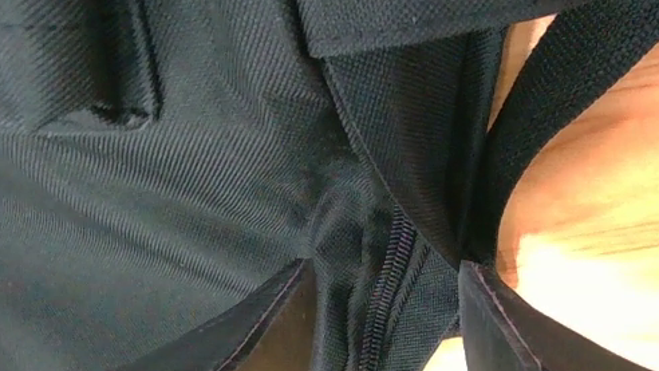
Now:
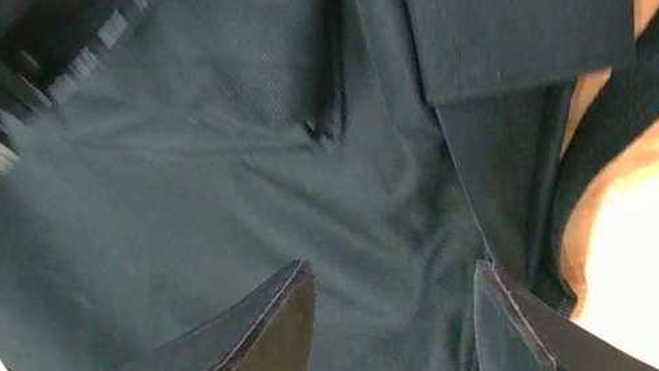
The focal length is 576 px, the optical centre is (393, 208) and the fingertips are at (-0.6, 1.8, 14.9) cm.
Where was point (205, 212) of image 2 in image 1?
[21, 184]
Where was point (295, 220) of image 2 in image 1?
[130, 196]
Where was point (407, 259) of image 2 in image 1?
[286, 233]
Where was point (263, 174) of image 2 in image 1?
[72, 146]
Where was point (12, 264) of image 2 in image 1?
out of view
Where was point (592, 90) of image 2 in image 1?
[530, 36]
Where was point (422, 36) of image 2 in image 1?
out of view
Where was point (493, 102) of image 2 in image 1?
[404, 53]
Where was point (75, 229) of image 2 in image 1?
out of view
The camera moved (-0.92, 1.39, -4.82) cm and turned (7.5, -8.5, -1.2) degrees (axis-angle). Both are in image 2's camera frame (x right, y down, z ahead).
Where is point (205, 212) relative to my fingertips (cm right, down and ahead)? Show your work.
In image 1: (21, 184)
Lens distortion: small
Corrected for the turn = (21, 184) rotated by (-7.5, 8.5, 1.2) degrees = (131, 252)
Disparity in x = 131 - 205 = -74 px
Pixels from centre = 131 - 393 = -262 px
Depth = (focal length * move right - pixels from centre * move ahead) / disparity = (576 * (-0.92) - (-262) * (-4.82)) / (-74) = (-529.92 - 1262.84) / (-74) = -1792.76 / (-74) = 24.2 cm
Right of the camera = (x - centre x) * depth / focal length = (205 - 393) * 24.2 / 576 = -7.9 cm
Down from the camera = (y - centre y) * depth / focal length = (212 - 208) * 24.2 / 576 = 0.2 cm
From the fingertips = (right, down, depth) - fingertips = (-7.9, 0.2, 24.2) - (-0.6, 1.8, 14.9) = (-7.3, -1.6, 9.3) cm
Between the fingers? no
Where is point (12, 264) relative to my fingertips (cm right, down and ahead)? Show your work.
In image 1: out of view, so can't triangulate
Estimated depth ~ 28.4 cm
Right of the camera ~ -19.0 cm
Down from the camera ~ 2.8 cm
From the fingertips = (right, down, depth) - fingertips = (-19.0, 2.8, 28.4) - (-0.6, 1.8, 14.9) = (-18.4, 1.0, 13.5) cm
Between the fingers? no
